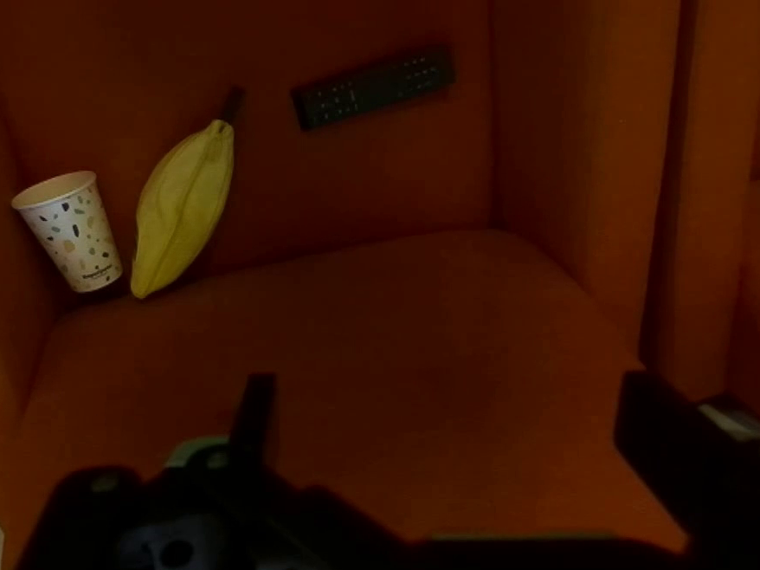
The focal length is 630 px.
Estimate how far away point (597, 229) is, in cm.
64.1
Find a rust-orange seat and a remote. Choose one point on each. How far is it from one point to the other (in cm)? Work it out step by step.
Rust-orange seat: pixel (363, 177), depth: about 76.5 cm
Remote: pixel (374, 87), depth: about 71.1 cm
Difference across the image: about 9.0 cm
Depth difference = 76.5 - 71.1 = 5.4 cm
Straight-line distance = sqrt(difference across the image^2 + depth difference^2) = sqrt(9.0^2 + 5.4^2) = 10.5 cm
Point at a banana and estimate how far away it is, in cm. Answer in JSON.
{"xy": [185, 208], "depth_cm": 69.1}
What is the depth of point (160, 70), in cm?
68.1
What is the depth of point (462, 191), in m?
0.80
